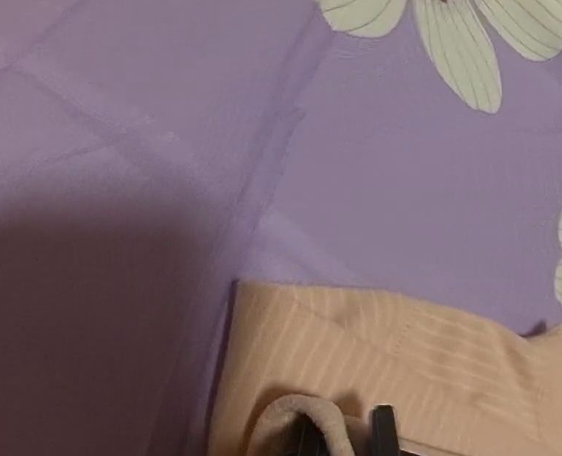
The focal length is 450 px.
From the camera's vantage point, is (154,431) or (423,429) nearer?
(154,431)

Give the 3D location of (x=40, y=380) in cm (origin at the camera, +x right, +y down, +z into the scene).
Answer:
(-6.3, 3.5, 9.9)

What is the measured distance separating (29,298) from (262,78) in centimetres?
10.7

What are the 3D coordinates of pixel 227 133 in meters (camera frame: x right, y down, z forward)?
(-0.018, -0.031, 0.147)

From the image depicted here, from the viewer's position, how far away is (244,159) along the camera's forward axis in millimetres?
146

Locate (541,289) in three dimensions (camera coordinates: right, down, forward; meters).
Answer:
(0.134, 0.029, 0.205)

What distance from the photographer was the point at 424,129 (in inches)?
7.71

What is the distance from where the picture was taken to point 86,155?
12.3 centimetres

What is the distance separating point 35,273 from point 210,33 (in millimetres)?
102

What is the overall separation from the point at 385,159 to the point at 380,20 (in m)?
0.083

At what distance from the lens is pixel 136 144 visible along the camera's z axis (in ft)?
0.432

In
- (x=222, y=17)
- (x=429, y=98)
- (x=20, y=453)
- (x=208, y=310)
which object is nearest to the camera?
(x=20, y=453)

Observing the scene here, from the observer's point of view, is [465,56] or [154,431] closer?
[154,431]

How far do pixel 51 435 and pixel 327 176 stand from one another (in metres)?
0.120

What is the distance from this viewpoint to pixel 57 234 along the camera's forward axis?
0.113 m

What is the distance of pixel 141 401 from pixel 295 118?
0.107m

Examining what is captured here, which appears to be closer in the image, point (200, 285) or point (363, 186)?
point (200, 285)

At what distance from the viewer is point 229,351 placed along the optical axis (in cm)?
12.1

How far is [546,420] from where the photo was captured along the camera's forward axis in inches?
6.40

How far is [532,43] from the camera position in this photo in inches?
10.19

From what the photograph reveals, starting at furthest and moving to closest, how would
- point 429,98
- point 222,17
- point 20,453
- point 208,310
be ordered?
point 429,98, point 222,17, point 208,310, point 20,453

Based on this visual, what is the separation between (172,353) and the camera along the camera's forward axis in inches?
4.60

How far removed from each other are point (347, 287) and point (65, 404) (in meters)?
0.095
